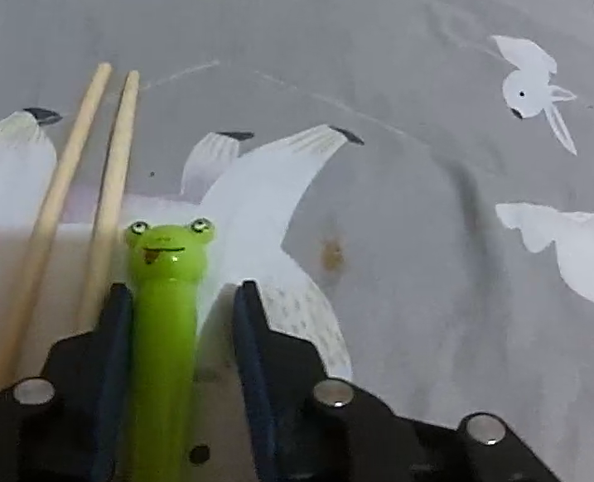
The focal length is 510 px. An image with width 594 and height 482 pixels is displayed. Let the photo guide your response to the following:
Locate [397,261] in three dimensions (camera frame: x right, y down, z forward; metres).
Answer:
(0.029, 0.006, 0.145)

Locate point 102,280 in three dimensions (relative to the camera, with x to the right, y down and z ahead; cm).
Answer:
(-5.0, 1.1, 12.6)

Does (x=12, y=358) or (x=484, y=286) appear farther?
(x=484, y=286)

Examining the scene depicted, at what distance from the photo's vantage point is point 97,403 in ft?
0.255

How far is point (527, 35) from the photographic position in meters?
0.215

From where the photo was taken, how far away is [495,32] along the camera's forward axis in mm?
211

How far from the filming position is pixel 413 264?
14.5 cm

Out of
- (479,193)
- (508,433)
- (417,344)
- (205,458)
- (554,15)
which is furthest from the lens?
(554,15)

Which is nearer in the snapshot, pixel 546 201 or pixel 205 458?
pixel 205 458

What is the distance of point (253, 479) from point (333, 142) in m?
0.103

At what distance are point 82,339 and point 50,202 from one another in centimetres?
5.8

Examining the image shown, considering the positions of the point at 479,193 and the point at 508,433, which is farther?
the point at 479,193

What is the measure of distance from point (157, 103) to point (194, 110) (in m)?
0.013

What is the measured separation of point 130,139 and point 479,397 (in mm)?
128

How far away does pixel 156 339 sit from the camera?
0.111m

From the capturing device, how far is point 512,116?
18.4 centimetres

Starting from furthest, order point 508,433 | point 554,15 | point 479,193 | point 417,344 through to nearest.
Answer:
point 554,15, point 479,193, point 417,344, point 508,433

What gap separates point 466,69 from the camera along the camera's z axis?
0.635 ft

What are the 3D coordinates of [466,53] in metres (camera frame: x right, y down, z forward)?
(0.075, -0.075, 0.199)

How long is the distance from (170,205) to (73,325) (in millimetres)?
44

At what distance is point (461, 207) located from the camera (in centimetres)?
15.8

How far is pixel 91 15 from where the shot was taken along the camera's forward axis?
0.572ft

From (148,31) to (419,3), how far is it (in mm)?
124
